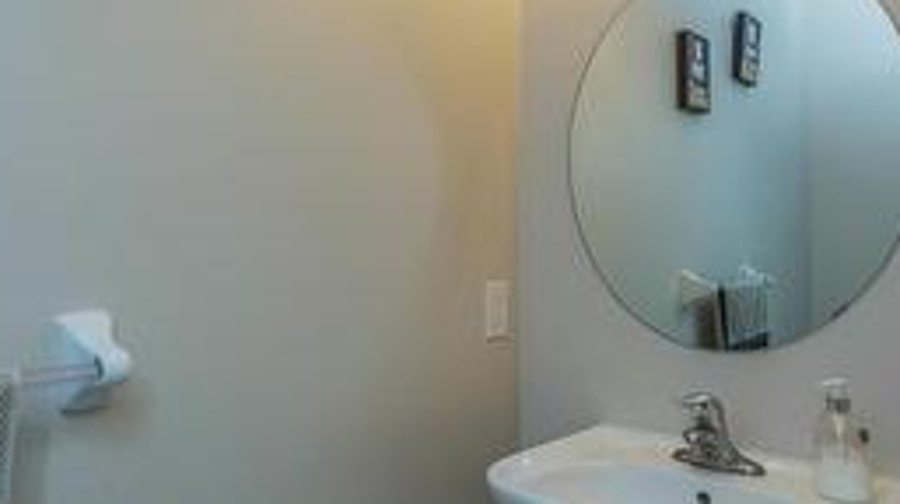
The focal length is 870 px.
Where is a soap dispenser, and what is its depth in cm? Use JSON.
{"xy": [842, 449], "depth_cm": 114.6}
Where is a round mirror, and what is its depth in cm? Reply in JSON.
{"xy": [747, 148], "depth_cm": 131.8}
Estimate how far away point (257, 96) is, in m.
1.166
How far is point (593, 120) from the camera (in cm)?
147.6
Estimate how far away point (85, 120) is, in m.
1.005
